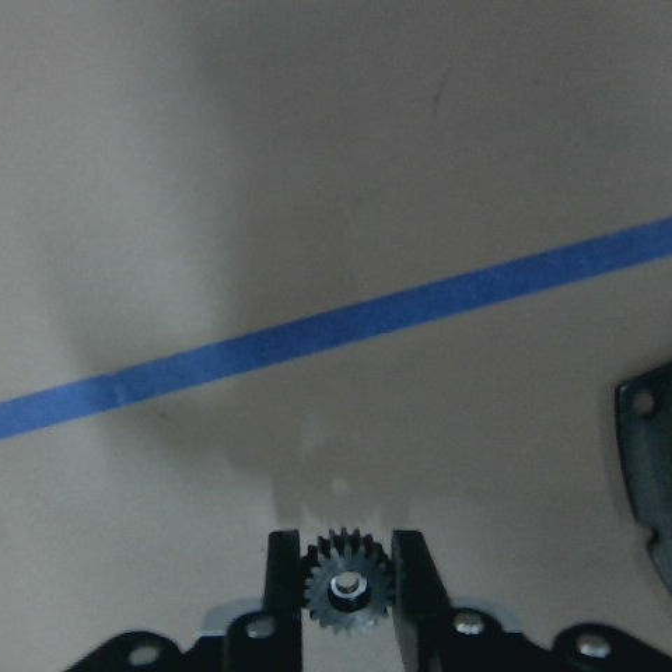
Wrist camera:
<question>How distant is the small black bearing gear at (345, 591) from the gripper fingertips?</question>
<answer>12 millimetres</answer>
